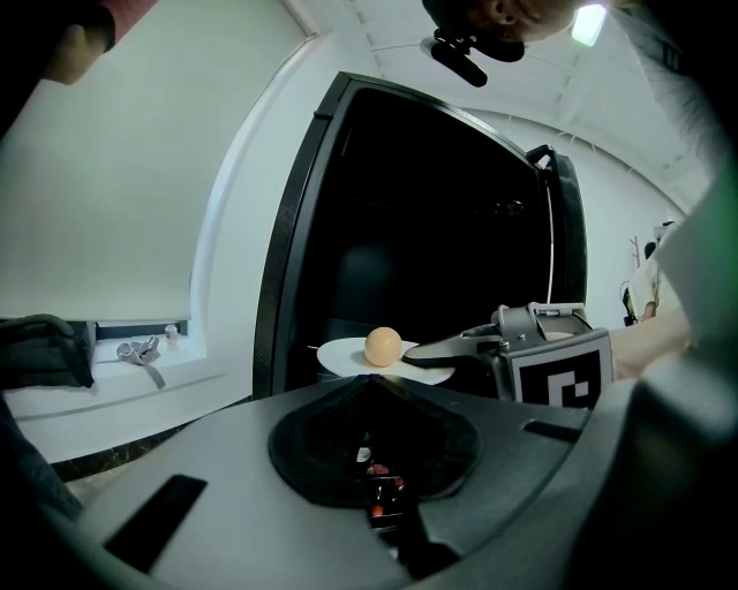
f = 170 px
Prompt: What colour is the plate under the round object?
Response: White

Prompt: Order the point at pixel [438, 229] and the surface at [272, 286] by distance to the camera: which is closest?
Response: The surface at [272, 286]

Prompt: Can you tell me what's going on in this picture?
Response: A fisheye view from a gripper shows a round, pale orange object on a white plate in front of a large black panel, with a person leaning in at the top and a window with a blind on the left.

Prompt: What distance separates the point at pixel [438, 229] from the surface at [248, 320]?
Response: 81.0 cm

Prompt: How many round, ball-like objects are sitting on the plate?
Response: There is one round object on the plate.

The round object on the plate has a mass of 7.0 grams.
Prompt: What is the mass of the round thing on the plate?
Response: The round object on the plate has a mass of 7.0 grams.

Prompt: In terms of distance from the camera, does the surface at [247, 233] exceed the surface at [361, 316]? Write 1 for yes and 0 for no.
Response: 1

